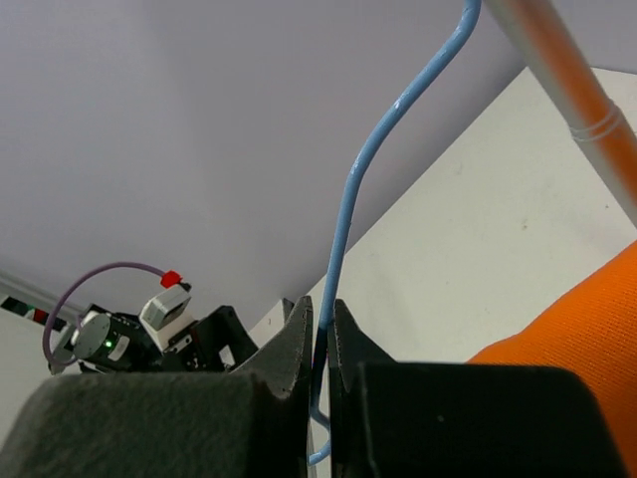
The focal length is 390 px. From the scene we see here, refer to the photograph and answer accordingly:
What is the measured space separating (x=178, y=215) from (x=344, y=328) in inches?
31.19

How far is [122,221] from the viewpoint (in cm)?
81.9

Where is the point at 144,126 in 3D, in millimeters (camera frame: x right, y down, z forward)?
(-335, -215, 730)

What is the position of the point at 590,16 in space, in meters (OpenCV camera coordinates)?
(0.364, -0.306, 0.527)

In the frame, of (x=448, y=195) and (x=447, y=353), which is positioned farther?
(x=448, y=195)

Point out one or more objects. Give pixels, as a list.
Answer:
- blue wire (364, 154)

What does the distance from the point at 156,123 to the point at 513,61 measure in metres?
0.696

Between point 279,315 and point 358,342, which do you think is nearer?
point 358,342

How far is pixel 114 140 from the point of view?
0.737m

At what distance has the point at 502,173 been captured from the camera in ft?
2.030

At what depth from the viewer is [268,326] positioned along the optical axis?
953 millimetres

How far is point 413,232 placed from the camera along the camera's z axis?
2.347 ft

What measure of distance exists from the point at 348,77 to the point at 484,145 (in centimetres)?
28.0

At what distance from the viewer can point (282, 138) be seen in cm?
78.0

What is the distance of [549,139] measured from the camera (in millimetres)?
579

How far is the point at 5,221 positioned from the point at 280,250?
0.565m

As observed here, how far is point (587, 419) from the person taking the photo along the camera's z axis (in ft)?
0.103

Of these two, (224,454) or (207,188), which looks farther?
(207,188)
